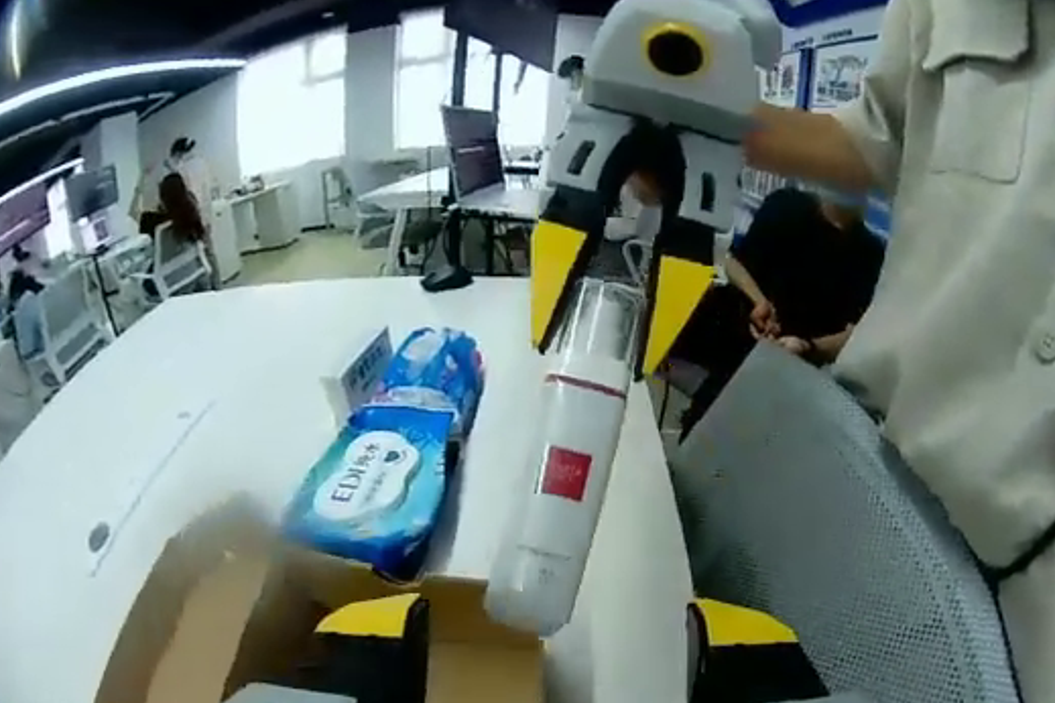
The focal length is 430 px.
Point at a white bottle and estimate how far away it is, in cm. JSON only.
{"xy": [535, 576], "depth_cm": 12.5}
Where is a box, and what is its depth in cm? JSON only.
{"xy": [228, 608], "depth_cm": 17.5}
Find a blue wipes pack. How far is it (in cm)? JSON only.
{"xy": [364, 506], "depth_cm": 29.0}
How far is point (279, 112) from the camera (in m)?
3.035
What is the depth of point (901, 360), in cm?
20.5
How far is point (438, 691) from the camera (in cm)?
21.9
